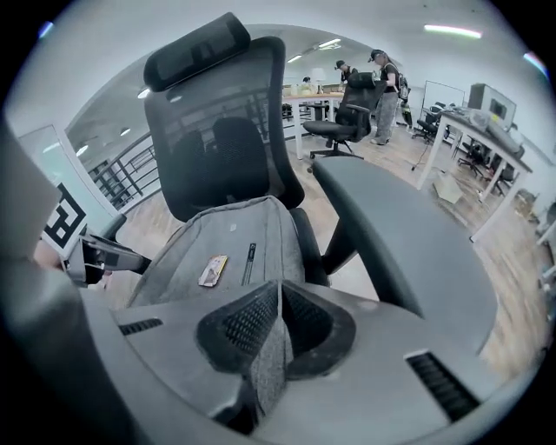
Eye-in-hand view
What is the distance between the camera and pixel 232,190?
0.378 metres
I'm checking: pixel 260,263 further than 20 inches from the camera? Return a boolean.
false
